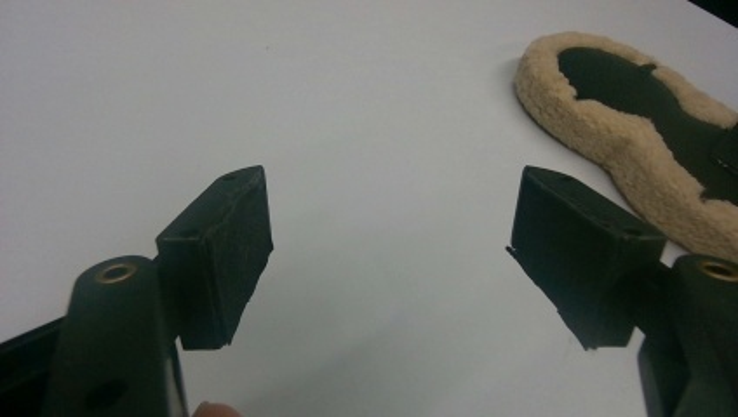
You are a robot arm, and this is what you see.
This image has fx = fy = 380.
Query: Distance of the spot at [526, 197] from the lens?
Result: Somewhere near 9.9 centimetres.
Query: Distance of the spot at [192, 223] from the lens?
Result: Somewhere near 7.7 centimetres.
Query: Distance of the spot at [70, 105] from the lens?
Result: Somewhere near 19.8 centimetres.
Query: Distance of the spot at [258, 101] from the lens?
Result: Somewhere near 22.7 centimetres.
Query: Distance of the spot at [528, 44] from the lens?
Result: Somewhere near 34.9 centimetres.
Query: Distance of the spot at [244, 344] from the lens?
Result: Somewhere near 14.2 centimetres.
